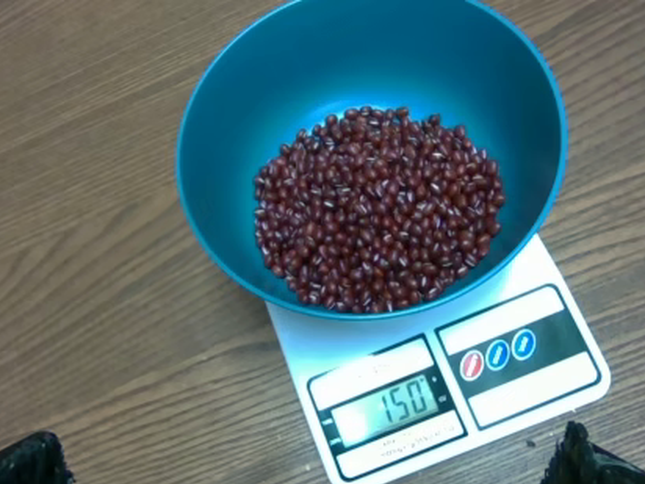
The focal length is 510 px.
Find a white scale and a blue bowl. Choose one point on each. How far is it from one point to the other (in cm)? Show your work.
White scale: at (420, 384), depth ≈ 26.4 cm
Blue bowl: at (434, 55), depth ≈ 26.3 cm
Difference in the image plane ≈ 17.1 cm
Depth difference = 26.4 - 26.3 = 0.1 cm
Total distance = √(difference in the image plane² + depth difference²) = √(17.1² + 0.1²) = 17.1 cm
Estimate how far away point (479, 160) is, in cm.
26.3
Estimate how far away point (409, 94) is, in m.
0.284
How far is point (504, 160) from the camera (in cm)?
25.6
